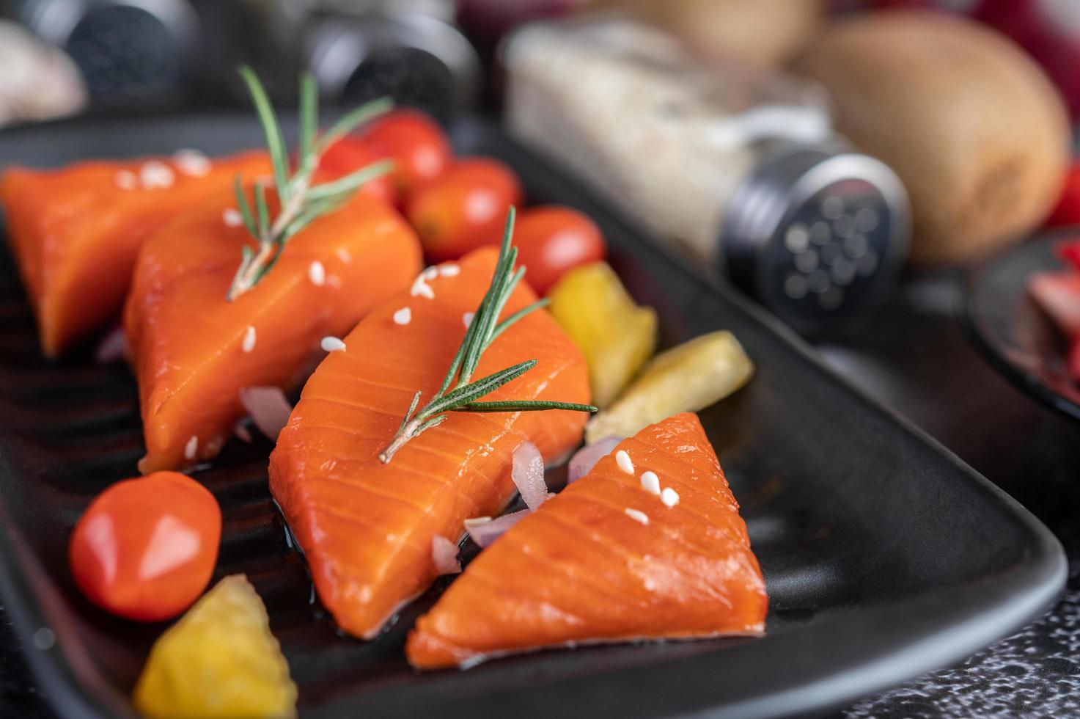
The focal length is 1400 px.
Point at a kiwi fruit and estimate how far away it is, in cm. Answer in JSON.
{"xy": [949, 125], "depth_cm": 35.0}
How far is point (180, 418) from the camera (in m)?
0.25
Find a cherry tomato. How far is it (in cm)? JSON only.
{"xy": [147, 546], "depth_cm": 21.1}
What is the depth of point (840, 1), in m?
0.48
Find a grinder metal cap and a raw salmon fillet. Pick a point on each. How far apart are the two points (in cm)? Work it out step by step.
Grinder metal cap: pixel (817, 235), depth ≈ 31.8 cm
Raw salmon fillet: pixel (435, 465), depth ≈ 22.6 cm
Difference in the image plane ≈ 9.2 cm
Depth difference = 31.8 − 22.6 = 9.2 cm
Total distance = √(difference in the image plane² + depth difference²) = √(9.2² + 9.2²) = 13.0 cm
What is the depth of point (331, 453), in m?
0.23
